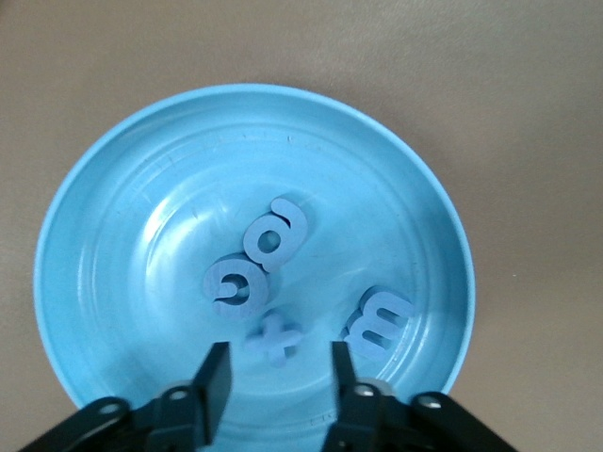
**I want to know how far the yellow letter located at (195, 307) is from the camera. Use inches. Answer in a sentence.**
I can't find the yellow letter in this picture.

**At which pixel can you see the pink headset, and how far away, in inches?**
I don't see a pink headset.

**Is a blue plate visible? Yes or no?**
Yes

